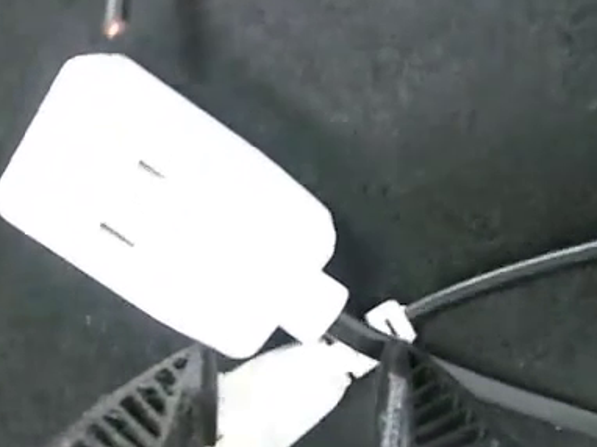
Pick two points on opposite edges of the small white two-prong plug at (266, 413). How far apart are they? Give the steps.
Physical size ≈ 1.8 cm
Endpoints: (224, 374), (296, 441)
Apparent size = √((296 - 224)² + (441 - 374)²) = 98 px
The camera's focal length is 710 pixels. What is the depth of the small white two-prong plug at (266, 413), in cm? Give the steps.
Depth = focal length × physical size / apparent size = 710 × 1.8 / 98 = 13.0 cm
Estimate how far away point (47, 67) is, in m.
0.122
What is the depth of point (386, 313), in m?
0.126
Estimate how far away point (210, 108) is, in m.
0.120
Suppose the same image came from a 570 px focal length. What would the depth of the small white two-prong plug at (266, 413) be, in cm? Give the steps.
Depth = focal length × physical size / apparent size = 570 × 1.8 / 98 = 10.5 cm
